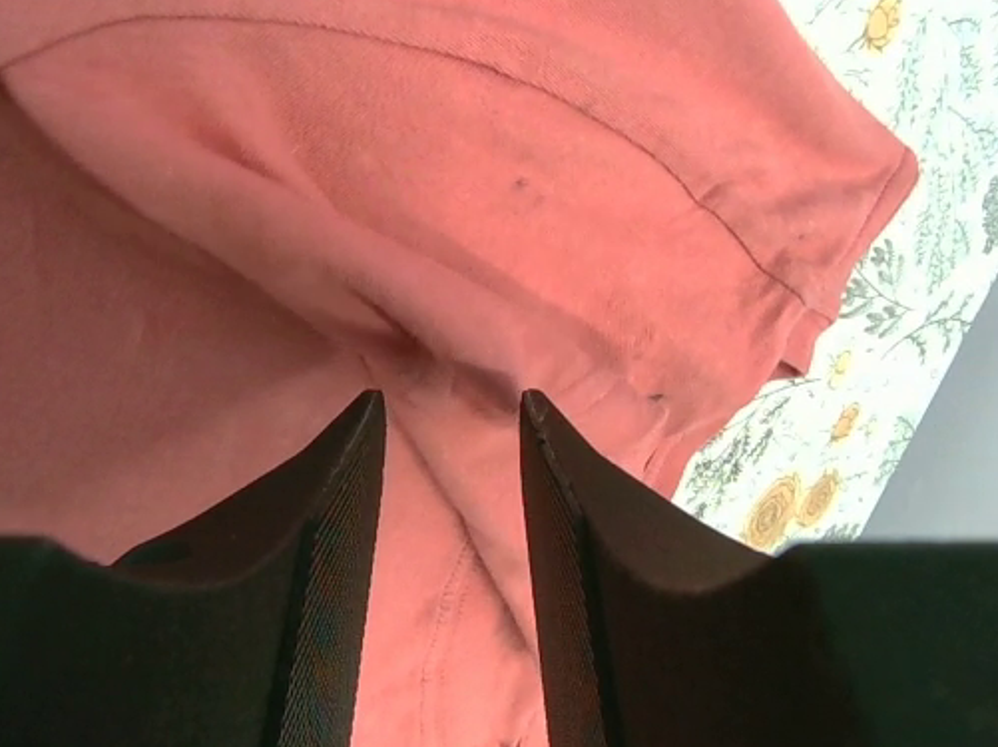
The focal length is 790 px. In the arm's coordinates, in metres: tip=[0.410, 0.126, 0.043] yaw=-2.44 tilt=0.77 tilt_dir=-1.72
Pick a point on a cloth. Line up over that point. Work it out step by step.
Cloth: pixel (285, 116)
Where the gripper would land: (388, 363)
Offset right in the image ≈ -0.018 m
Offset up in the image ≈ 0.053 m
Image right, in the arm's axes = (cos(yaw), sin(yaw)) = (cos(-2.44), sin(-2.44)) = (-0.764, -0.645)
Image up, in the arm's axes = (-sin(yaw), cos(yaw)) = (0.645, -0.764)
Move = offset right · image right + offset up · image up = -0.018 · (-0.764, -0.645) + 0.053 · (0.645, -0.764) = (0.048, -0.029) m
Target = tip + move = (0.410, 0.126) + (0.048, -0.029) = (0.458, 0.097) m
Distance to move = √(0.048² + (-0.029)²) = 0.056 m
Lined up before moving (within 0.02 m)? 0.056 ≥ 0.02, so no
